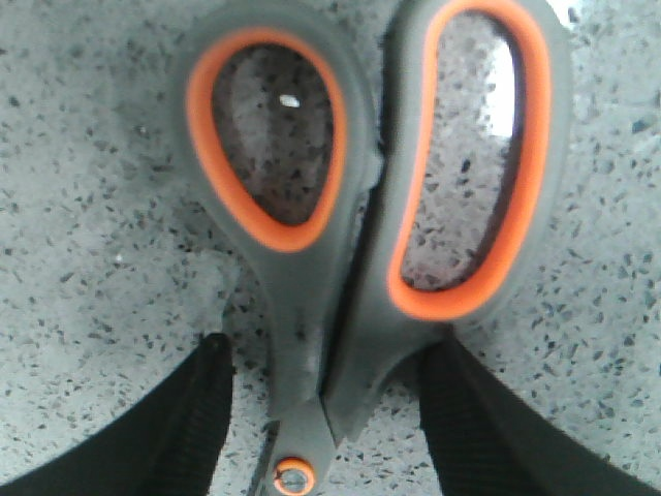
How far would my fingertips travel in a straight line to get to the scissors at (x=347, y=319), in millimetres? 13 millimetres
